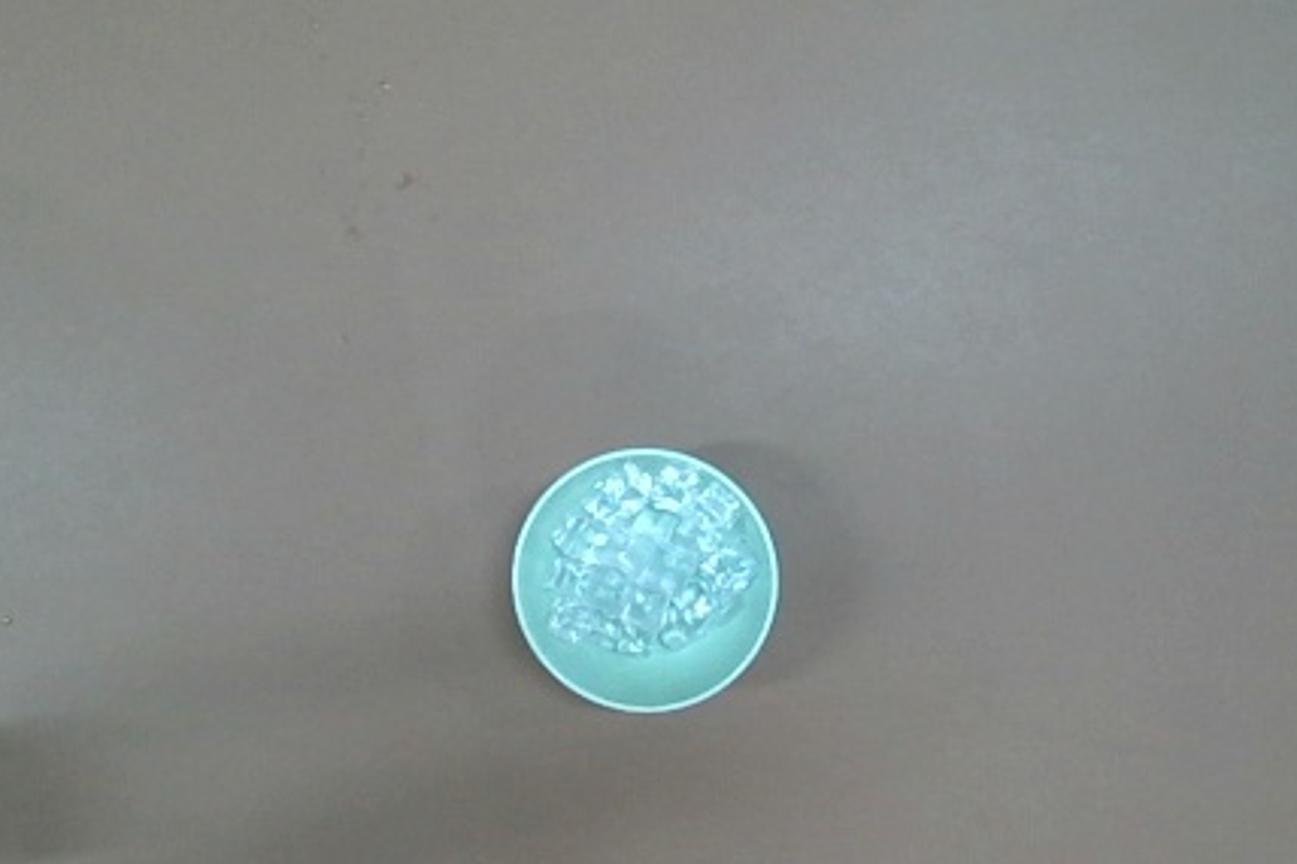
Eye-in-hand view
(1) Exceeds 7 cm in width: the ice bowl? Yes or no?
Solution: Yes
